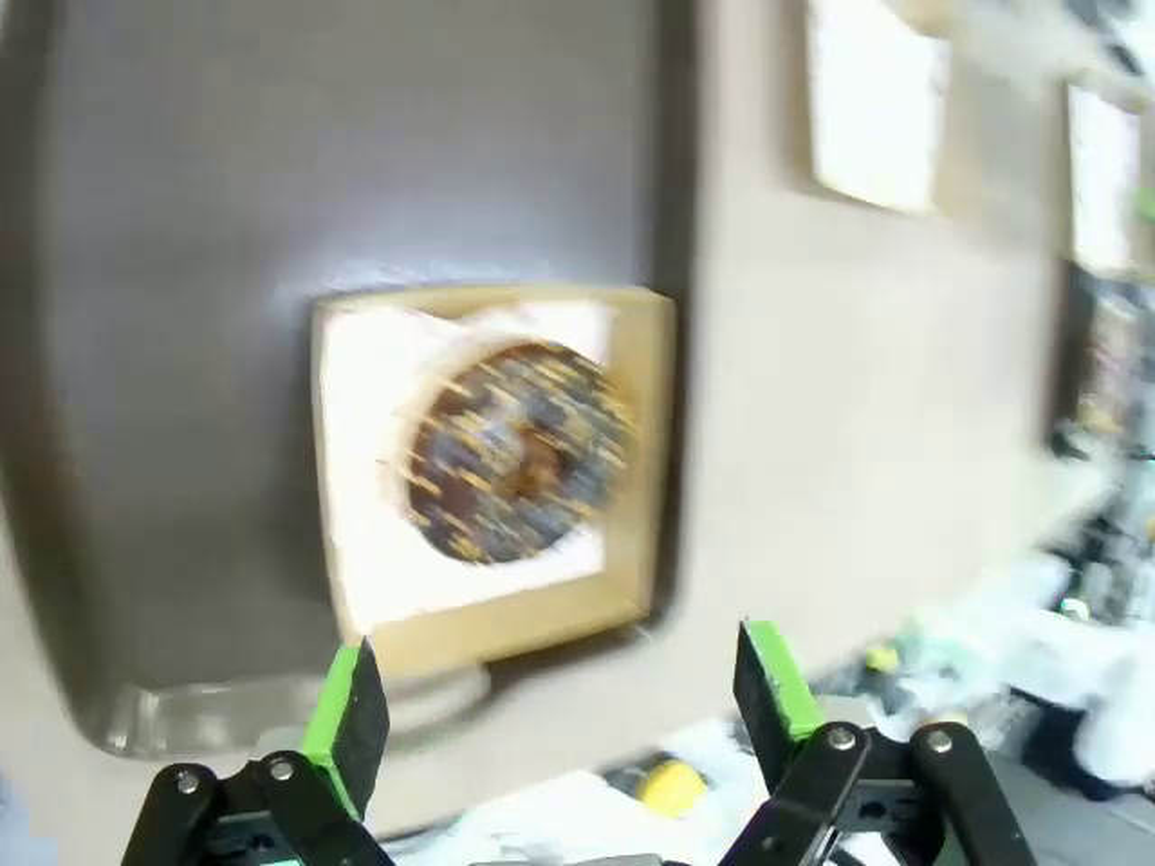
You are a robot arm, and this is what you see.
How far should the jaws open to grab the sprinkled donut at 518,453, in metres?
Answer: Roughly 0.091 metres.
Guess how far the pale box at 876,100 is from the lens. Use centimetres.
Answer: Roughly 33.3 centimetres.
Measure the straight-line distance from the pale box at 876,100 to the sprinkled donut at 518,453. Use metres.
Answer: Roughly 0.309 metres.
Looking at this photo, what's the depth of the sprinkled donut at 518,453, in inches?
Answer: Roughly 9.5 inches.
